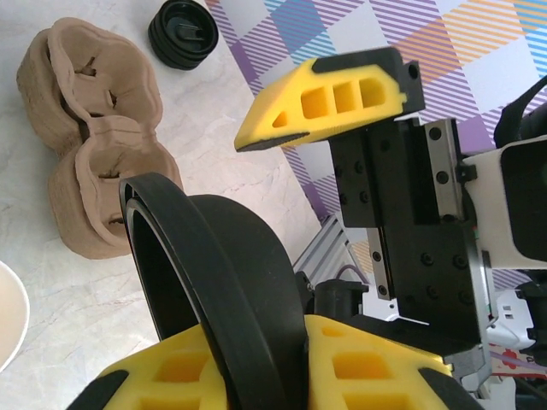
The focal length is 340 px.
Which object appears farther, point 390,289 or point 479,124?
point 479,124

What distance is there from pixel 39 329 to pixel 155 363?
31.3 centimetres

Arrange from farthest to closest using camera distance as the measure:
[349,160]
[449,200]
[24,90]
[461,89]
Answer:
[461,89]
[24,90]
[349,160]
[449,200]

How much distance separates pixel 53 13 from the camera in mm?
401

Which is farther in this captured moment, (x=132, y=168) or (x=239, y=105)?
(x=239, y=105)

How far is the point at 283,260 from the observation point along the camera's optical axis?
0.268 ft

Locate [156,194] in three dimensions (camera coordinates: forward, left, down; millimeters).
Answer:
(71, 24, -2)

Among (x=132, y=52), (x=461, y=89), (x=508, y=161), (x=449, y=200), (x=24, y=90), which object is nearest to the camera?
(x=508, y=161)

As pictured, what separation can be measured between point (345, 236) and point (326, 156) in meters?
0.198

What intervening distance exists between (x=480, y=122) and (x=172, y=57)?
20.63 inches

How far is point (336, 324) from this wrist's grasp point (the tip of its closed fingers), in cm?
2.0

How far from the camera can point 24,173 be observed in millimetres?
329

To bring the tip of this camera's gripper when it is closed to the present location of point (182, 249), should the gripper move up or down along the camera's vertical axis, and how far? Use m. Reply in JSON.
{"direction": "up", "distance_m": 0.027}

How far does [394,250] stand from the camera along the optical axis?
0.173m

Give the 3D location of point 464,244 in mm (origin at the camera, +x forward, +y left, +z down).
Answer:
(140, -82, 16)

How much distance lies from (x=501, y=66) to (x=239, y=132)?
59.6 cm

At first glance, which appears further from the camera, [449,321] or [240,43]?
[240,43]

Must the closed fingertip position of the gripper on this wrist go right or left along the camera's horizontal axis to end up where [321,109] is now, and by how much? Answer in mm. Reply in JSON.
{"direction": "right", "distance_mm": 19}

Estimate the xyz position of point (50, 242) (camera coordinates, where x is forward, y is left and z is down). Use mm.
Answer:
(329, 216, 36)

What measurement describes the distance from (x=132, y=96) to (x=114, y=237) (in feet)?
0.521

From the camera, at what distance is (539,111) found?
17.4 cm

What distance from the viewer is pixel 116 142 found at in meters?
0.300

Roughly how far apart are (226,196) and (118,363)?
47.5 cm

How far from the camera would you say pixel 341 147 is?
7.25 inches

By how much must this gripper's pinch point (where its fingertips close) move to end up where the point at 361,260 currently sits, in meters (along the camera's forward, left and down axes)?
(0.714, -0.222, 0.097)

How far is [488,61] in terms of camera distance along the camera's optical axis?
1.768 feet

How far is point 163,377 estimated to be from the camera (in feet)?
0.209
